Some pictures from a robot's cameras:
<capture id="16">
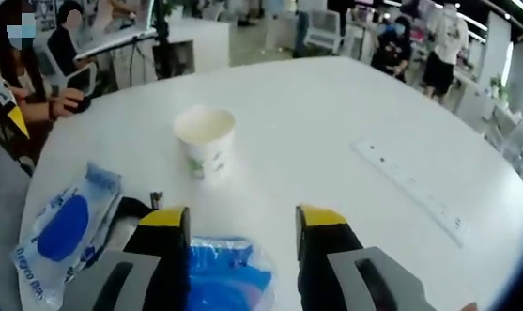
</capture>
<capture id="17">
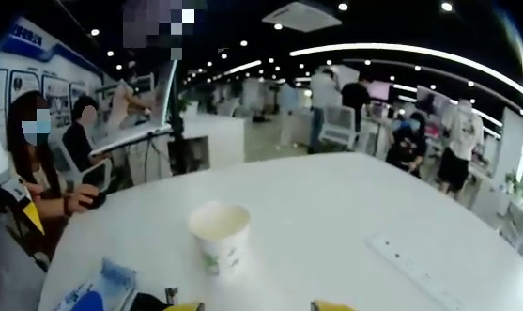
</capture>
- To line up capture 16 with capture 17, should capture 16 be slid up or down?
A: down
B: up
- A
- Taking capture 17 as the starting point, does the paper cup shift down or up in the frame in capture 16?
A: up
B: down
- A
